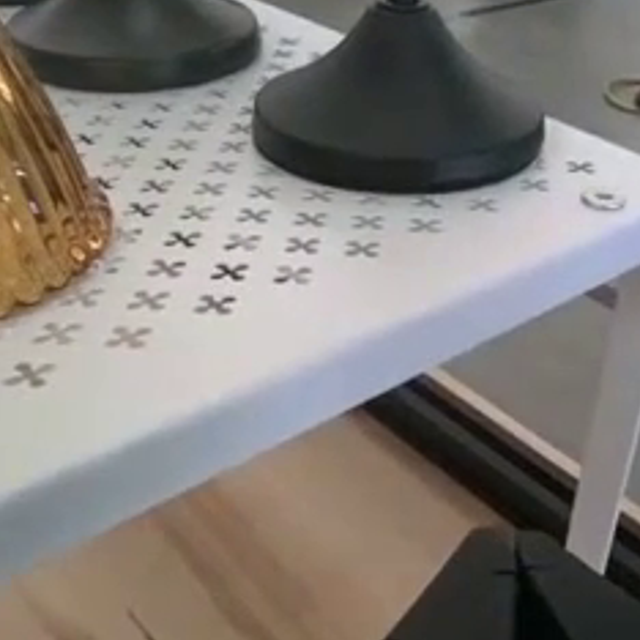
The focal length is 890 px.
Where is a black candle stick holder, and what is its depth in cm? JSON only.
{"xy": [392, 118], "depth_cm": 18.8}
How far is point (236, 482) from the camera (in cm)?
33.7
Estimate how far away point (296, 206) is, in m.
0.181
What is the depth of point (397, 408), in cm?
36.0
